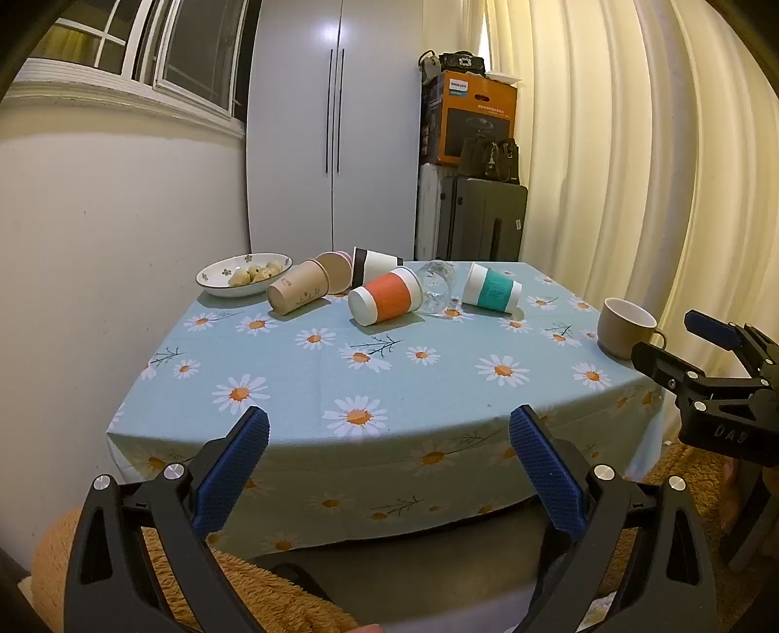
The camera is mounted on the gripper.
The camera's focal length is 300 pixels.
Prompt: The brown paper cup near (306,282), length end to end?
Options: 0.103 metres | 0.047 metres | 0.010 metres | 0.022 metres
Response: 0.103 metres

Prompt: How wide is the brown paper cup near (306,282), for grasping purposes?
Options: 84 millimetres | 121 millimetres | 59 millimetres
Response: 59 millimetres

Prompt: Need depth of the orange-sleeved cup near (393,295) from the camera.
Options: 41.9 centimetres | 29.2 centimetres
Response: 41.9 centimetres

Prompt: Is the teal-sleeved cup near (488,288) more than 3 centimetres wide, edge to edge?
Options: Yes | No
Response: Yes

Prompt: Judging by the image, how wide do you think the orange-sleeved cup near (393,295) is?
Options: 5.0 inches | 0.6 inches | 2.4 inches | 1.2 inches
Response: 2.4 inches

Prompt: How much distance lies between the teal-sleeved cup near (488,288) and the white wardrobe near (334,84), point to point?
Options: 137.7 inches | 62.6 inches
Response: 62.6 inches

